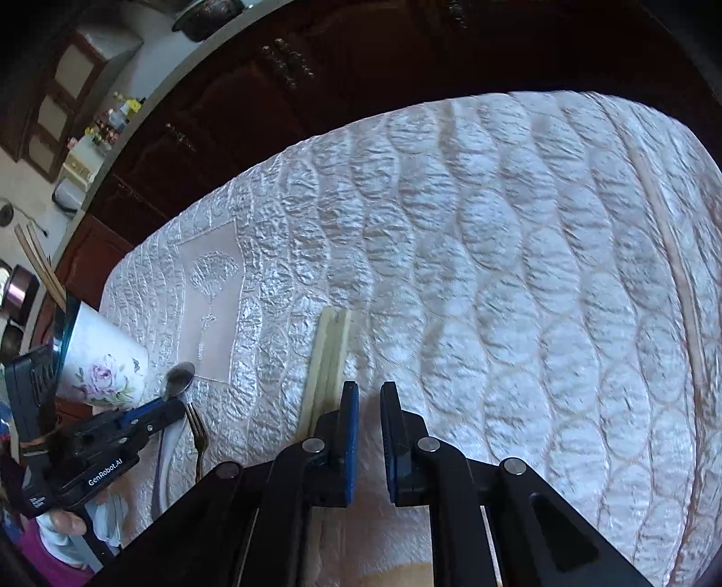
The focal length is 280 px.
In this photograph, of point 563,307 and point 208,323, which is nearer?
point 563,307

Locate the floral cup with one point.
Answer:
(104, 366)

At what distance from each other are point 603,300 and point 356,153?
16.5 centimetres

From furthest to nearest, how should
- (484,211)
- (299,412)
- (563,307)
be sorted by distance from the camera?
(299,412), (484,211), (563,307)

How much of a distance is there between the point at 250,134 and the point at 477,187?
0.797m

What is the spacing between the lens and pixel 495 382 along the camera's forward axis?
116mm

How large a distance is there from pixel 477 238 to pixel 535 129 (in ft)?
0.269

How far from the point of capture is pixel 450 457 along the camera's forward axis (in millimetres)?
70

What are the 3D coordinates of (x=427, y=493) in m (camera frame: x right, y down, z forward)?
(0.017, 0.047, 0.064)

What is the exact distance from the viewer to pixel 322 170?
16.5 cm

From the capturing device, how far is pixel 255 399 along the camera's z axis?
6.60 inches

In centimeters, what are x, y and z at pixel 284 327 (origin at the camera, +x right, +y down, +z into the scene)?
(-5.2, 0.4, 17.7)

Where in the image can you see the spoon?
(179, 379)

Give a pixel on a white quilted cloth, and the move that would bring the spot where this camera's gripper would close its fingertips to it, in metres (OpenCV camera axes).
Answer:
(497, 271), offset (0.066, -0.061, -0.002)

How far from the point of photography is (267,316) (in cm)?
18.5

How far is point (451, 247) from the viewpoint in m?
0.139

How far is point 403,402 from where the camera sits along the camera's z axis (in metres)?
0.131

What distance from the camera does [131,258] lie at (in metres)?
0.292

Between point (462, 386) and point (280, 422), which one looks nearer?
point (462, 386)

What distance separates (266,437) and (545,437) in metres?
0.152
